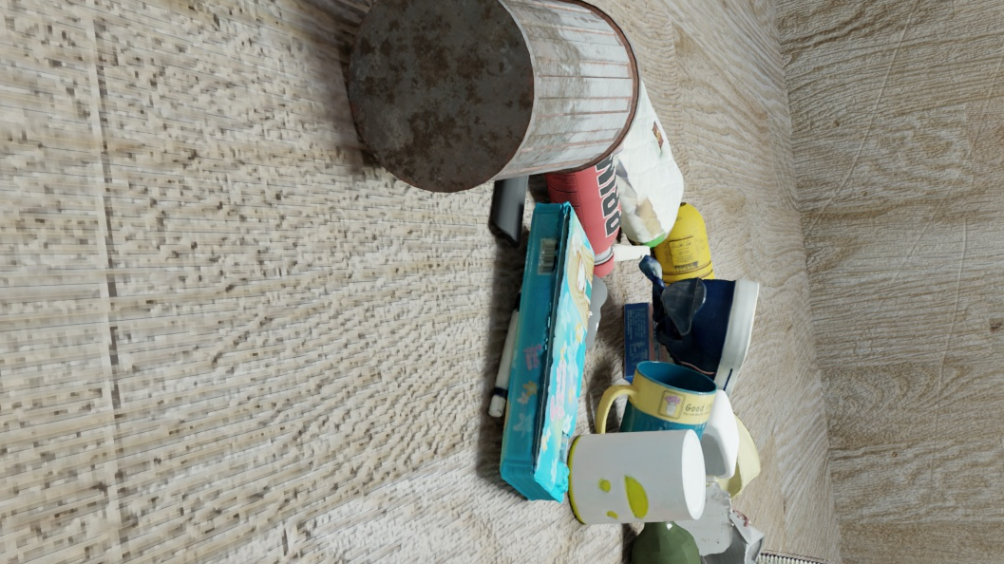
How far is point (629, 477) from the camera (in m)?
0.75
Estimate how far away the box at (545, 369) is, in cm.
69.3
